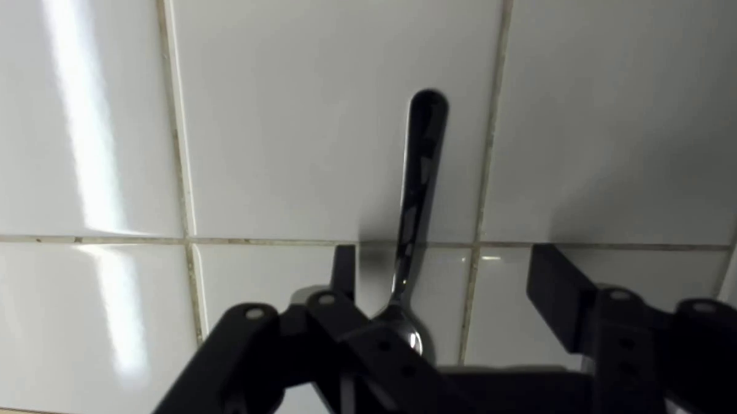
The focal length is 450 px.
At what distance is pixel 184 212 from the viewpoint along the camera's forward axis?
165mm

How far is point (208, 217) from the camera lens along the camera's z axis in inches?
6.53

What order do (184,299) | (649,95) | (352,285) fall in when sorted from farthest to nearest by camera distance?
(184,299) → (649,95) → (352,285)

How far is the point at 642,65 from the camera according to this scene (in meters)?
0.153

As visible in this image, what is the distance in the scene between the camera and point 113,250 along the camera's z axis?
16.9 centimetres

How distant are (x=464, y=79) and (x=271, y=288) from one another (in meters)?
0.106

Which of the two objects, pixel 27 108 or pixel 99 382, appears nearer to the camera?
pixel 27 108

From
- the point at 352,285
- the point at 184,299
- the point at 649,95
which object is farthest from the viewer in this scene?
the point at 184,299

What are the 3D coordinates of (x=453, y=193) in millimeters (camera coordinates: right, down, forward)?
(31, -5, 165)

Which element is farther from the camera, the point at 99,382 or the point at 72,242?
the point at 99,382

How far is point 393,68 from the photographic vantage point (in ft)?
0.493

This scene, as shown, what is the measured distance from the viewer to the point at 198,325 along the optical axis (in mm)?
181

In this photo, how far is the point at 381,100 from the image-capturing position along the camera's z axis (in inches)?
6.04

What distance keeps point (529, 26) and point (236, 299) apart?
0.145 m

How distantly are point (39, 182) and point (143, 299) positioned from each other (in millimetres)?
56

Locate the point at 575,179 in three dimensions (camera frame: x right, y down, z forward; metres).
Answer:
(0.075, -0.010, 0.165)

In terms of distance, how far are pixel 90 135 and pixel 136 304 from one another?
6.7 cm

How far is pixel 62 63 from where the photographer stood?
0.147 meters

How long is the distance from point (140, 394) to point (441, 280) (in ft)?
0.453

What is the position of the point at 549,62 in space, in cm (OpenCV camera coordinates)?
(6.0, -4.8, 15.1)

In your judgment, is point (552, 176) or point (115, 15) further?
point (552, 176)

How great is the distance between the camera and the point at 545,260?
0.151 m

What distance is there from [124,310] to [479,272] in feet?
0.464
